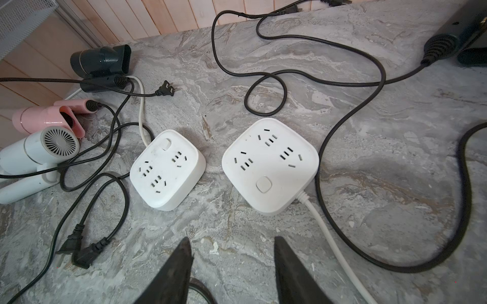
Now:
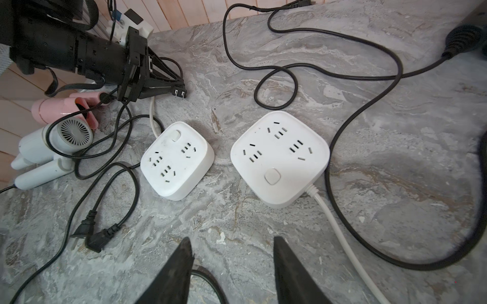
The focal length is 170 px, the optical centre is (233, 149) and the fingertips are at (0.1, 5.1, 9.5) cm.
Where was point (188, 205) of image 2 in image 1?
[179, 215]
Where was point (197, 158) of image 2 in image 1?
[188, 167]
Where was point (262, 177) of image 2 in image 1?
[254, 185]
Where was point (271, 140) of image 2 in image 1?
[261, 148]
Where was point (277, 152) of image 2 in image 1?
[267, 159]
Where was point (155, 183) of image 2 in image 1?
[145, 193]
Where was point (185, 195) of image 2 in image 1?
[177, 205]
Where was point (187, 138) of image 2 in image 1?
[177, 146]
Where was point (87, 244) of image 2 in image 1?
[74, 260]
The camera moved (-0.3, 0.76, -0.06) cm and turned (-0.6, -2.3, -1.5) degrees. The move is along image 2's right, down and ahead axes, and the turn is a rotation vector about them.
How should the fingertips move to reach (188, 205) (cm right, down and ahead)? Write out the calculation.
Same point in image 1: (179, 215)
Lens distortion: small
Without the rotation = (179, 215) rotated by (0.6, 2.3, 1.5) degrees = (185, 211)
Shift in y = 211 - 205 = 6 px, too small to triangulate
Depth ≈ 24.6 cm
Right of the camera ≈ -6.6 cm
Down from the camera ≈ 7.5 cm
From the fingertips = (right, down, depth) - fingertips = (-6.6, 7.5, 24.6) - (0.1, 5.1, 9.5) = (-6.7, 2.4, 15.1) cm
Between the fingers? no
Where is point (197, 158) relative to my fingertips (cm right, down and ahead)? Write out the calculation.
Same point in image 1: (188, 167)
Lens distortion: small
Without the rotation = (188, 167) rotated by (0.6, 2.3, 1.5) degrees = (195, 164)
Shift in y = 164 - 158 = 6 px, too small to triangulate
Depth ≈ 23.9 cm
Right of the camera = (x - centre x) · depth / focal length = (197 - 233) · 23.9 / 170 = -5.1 cm
Down from the camera = (y - centre y) · depth / focal length = (158 - 149) · 23.9 / 170 = 1.3 cm
From the fingertips = (right, down, depth) - fingertips = (-5.1, 1.3, 23.9) - (0.1, 5.1, 9.5) = (-5.2, -3.8, 14.4) cm
Between the fingers? no
